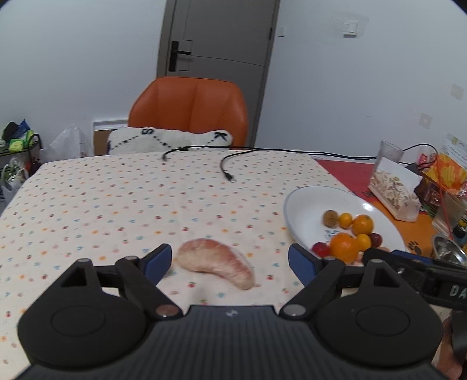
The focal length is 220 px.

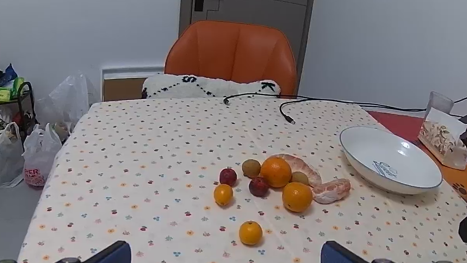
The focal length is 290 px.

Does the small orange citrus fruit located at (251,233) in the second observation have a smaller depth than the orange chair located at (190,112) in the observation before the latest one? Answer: yep
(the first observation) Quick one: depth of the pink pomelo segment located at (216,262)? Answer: approximately 22.6 centimetres
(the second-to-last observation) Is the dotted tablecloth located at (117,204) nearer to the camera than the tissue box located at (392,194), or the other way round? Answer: the dotted tablecloth
